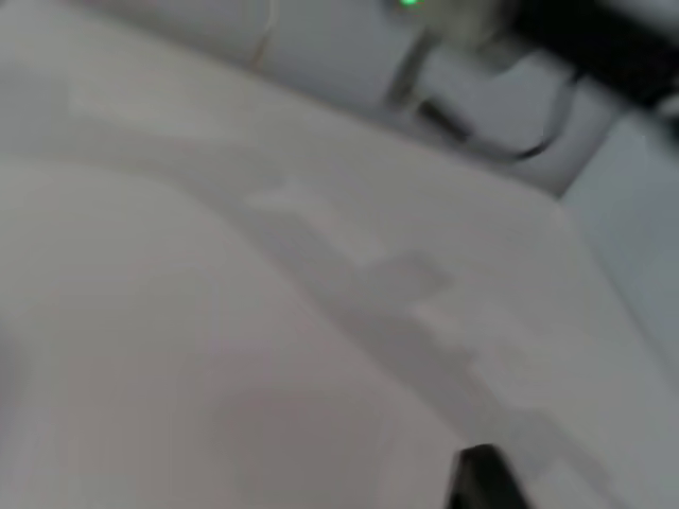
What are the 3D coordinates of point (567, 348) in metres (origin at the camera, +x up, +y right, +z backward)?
(-0.077, 0.185, -0.542)

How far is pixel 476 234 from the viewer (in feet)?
2.105

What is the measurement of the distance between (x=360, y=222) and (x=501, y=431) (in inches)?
8.49

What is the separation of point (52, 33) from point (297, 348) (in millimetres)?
384

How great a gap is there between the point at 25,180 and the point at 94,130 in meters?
0.090

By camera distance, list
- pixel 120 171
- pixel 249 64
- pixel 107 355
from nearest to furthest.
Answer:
1. pixel 107 355
2. pixel 120 171
3. pixel 249 64

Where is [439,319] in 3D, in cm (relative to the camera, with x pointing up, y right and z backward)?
(-4.9, 7.1, -49.1)

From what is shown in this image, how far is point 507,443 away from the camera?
0.414 metres

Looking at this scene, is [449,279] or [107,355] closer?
[107,355]

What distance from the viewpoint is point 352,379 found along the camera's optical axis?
39.8 cm

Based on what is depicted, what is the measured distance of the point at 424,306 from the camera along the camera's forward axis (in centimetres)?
49.6

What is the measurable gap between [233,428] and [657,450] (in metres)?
0.334

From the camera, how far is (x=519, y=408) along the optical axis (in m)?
0.448

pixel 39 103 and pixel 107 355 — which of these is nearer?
pixel 107 355

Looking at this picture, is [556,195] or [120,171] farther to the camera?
[556,195]

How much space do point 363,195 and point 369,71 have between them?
16.1 cm

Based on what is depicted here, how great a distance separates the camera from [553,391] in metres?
0.482

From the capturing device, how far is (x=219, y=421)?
1.091ft

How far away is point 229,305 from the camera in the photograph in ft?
1.320

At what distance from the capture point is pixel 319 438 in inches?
13.84

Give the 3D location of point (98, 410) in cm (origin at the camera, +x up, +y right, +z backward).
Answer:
(-7.4, -11.8, -30.9)

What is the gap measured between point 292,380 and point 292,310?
6.1 cm

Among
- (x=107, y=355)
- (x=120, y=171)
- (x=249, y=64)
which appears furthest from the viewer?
(x=249, y=64)
